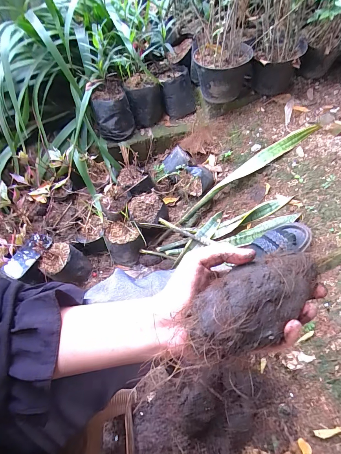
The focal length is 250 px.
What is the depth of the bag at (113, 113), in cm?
87.7
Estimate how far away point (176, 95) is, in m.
0.871
